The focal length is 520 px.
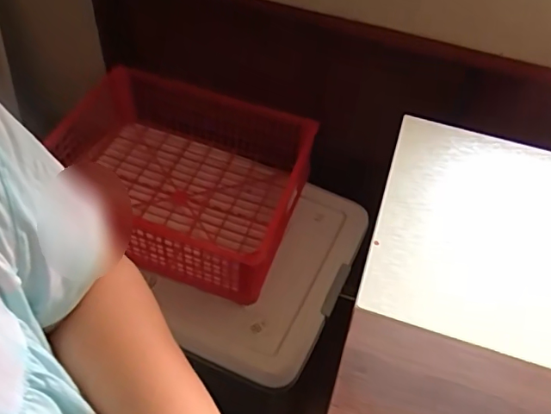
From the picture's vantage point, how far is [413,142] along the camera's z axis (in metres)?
0.60

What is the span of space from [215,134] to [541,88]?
60.2cm

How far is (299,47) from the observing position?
0.90 metres

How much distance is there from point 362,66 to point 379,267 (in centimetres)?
48.6

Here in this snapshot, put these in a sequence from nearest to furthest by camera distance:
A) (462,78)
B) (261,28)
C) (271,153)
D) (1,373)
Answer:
1. (1,373)
2. (462,78)
3. (261,28)
4. (271,153)

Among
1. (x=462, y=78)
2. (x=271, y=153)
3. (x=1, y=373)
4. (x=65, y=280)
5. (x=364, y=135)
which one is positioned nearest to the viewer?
(x=1, y=373)

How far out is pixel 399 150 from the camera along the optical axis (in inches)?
23.37

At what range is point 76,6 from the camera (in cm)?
96.4

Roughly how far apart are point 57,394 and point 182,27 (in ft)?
2.60

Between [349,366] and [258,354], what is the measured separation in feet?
1.55

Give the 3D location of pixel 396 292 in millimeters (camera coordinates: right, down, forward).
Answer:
(108, 77, 464)

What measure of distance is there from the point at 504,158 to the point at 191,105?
0.62 metres

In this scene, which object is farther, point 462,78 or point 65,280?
point 462,78

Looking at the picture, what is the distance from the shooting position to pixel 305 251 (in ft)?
3.32

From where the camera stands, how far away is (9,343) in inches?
10.06

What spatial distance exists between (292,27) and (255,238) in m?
0.39

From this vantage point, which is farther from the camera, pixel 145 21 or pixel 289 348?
pixel 145 21

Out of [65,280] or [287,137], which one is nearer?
[65,280]

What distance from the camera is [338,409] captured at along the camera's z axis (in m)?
0.39

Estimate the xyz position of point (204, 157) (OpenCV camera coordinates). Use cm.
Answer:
(-15.1, -10.5, 110.0)

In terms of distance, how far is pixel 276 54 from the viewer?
91.8 centimetres

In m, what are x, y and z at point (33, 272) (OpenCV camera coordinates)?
(-0.137, 0.037, 0.293)

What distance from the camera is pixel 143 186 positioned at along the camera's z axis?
1.07 metres
